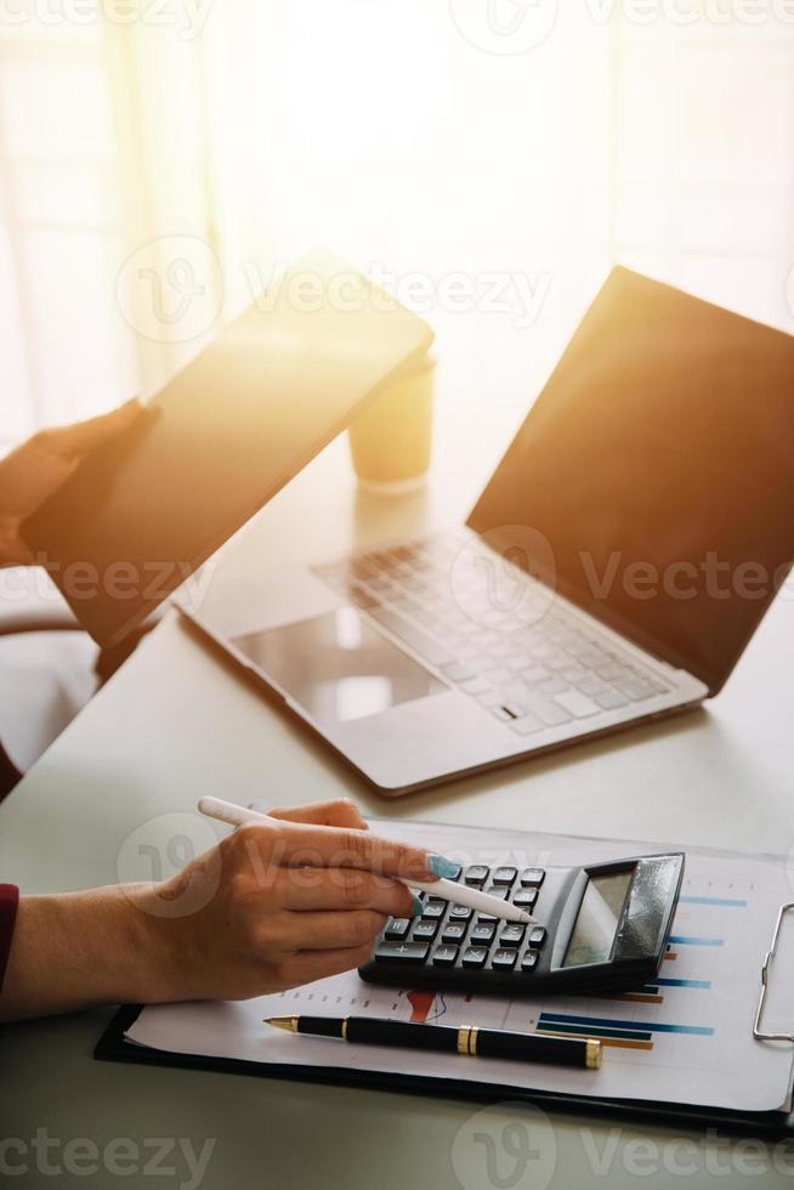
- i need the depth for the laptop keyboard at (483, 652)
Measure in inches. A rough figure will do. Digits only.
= 42
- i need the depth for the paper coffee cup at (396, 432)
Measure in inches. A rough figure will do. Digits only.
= 51
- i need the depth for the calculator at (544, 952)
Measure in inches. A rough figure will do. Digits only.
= 32
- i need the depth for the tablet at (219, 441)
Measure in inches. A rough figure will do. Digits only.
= 43
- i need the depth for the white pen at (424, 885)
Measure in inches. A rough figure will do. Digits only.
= 32
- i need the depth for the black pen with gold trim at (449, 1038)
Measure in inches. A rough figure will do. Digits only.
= 31
